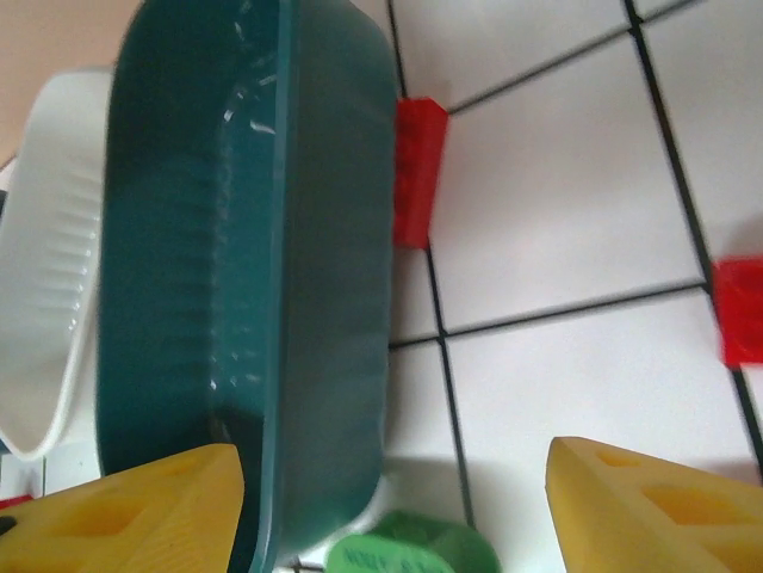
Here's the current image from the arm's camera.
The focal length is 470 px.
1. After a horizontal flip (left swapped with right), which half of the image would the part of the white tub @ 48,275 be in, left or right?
Right
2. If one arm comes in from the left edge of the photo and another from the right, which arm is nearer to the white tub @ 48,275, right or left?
Left
